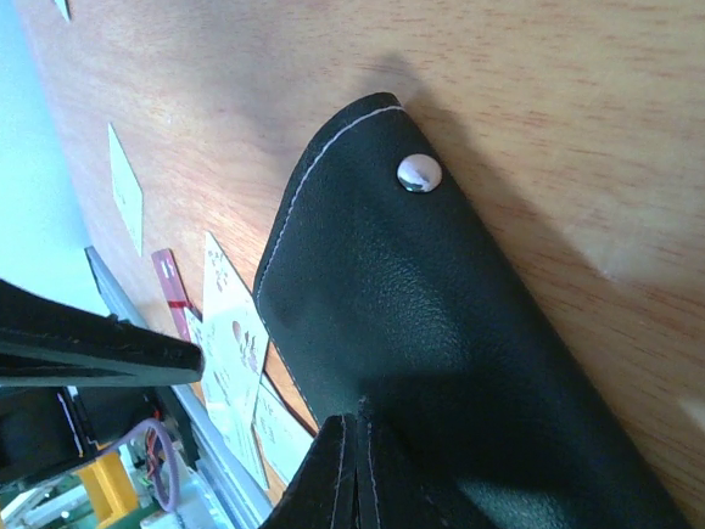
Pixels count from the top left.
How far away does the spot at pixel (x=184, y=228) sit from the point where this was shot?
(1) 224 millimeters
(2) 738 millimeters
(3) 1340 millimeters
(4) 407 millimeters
1
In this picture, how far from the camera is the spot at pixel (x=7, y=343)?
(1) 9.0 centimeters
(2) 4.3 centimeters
1
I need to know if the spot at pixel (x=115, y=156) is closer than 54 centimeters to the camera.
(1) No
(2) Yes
2
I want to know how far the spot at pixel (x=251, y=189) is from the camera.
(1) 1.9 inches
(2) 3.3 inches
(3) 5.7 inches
3
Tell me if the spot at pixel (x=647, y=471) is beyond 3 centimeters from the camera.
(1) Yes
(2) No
1
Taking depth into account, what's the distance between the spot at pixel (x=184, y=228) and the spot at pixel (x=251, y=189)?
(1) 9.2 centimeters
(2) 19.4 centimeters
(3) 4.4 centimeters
1
